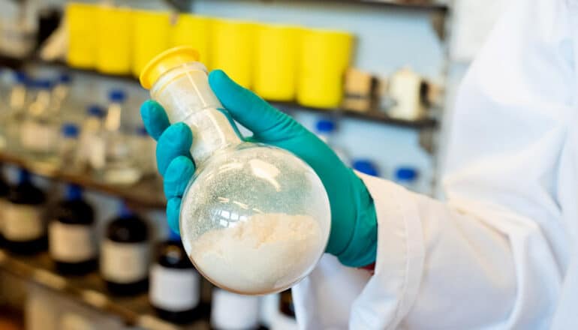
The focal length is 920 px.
<question>What is the real-world size of the glass flask at [239, 190] at its longest?
1) 0.147 meters 2) 0.242 meters</question>
<answer>1</answer>
<question>How far should the jaws open to grab the teal nitrile glove at [280, 136]?
1) 0.102 meters 2) 0.056 meters</question>
<answer>1</answer>
<question>gripper aperture needed for the glass flask at [239, 190]?
1) 0.176 meters 2) 0.074 meters 3) 0.114 meters</question>
<answer>2</answer>
<question>Along the viewing direction, how far away is the teal nitrile glove at [280, 136]?
1) 1.194 meters 2) 0.281 meters 3) 2.460 meters 4) 0.580 meters</question>
<answer>4</answer>
<question>How much distance lies between the teal nitrile glove at [280, 136] and the yellow plastic cap at [167, 64], point to point?
1) 0.086 meters 2) 0.048 meters</question>
<answer>1</answer>
